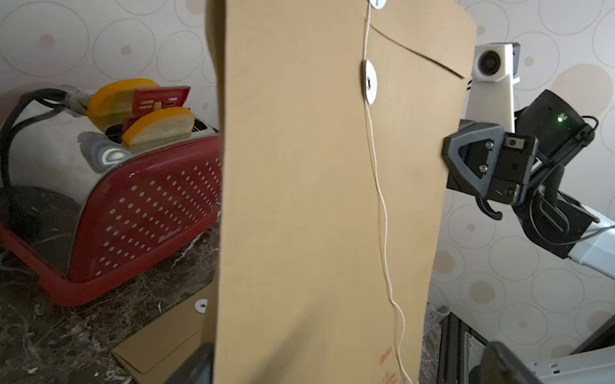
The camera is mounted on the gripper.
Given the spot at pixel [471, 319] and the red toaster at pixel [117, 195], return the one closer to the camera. The red toaster at pixel [117, 195].
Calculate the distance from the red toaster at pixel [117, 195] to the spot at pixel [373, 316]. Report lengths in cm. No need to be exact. I'd say 33 cm.
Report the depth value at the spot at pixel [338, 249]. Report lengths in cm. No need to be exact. It's 15 cm away.
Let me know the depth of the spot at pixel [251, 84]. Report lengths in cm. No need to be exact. About 8 cm from the camera.
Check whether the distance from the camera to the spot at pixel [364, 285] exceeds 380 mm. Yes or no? no
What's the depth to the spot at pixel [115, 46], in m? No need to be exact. 0.57 m or so.
